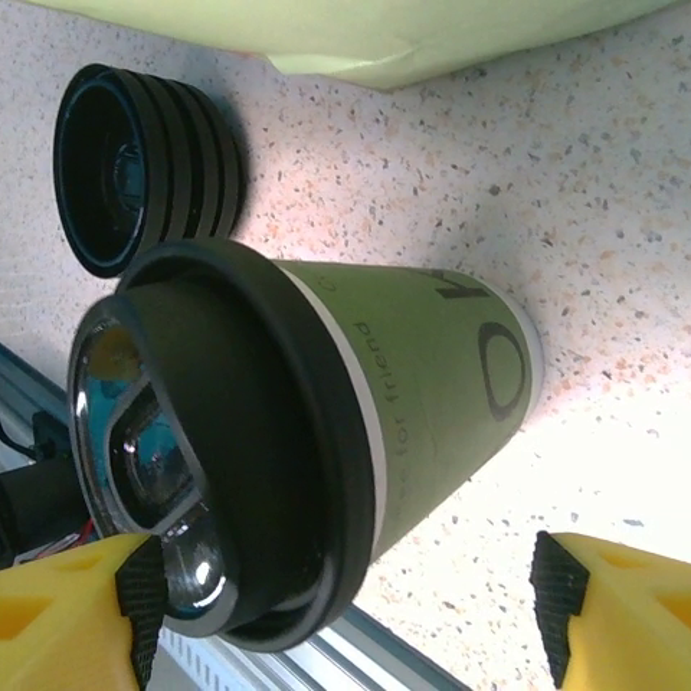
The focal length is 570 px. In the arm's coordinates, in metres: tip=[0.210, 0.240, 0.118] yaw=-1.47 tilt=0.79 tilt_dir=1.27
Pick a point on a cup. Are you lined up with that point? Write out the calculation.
Cup: at (351, 418)
Where the gripper would land if lowered straight down: (354, 556)
Gap right in the image ~ -0.006 m
Gap up in the image ~ 0.022 m
Image right, in the arm's axes = (cos(yaw), sin(yaw)) = (cos(-1.47), sin(-1.47)) = (0.101, -0.995)
Image up, in the arm's axes = (-sin(yaw), cos(yaw)) = (0.995, 0.101)
Move = gap right * image right + gap up * image up = -0.006 * (0.101, -0.995) + 0.022 * (0.995, 0.101) = (0.021, 0.008) m
Goal = tip + move = (0.210, 0.240) + (0.021, 0.008) = (0.231, 0.248) m
Distance to move = sqrt(0.021**2 + 0.008**2) = 0.022 m
Lined up (within 0.02 m)? 0.022 >= 0.02, so no
